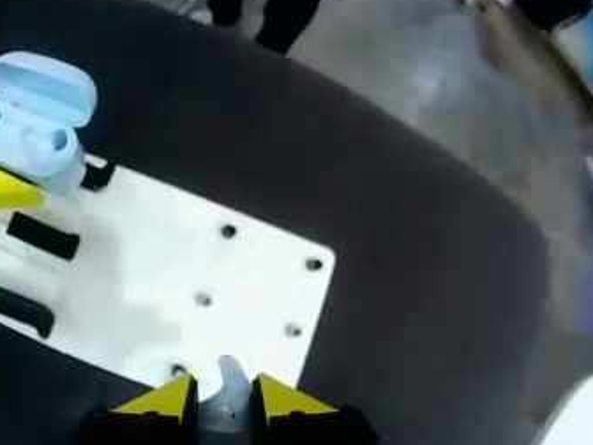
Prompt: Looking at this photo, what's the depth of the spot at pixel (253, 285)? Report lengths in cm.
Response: approximately 30.1 centimeters

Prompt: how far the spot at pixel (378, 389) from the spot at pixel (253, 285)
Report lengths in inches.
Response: approximately 6.4 inches

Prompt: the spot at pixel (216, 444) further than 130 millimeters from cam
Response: yep

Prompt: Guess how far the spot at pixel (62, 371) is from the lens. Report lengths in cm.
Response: approximately 23.3 centimeters

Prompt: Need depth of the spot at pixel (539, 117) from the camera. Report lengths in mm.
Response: approximately 1700 millimeters

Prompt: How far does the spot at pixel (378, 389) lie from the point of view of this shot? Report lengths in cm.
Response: approximately 32.9 centimeters

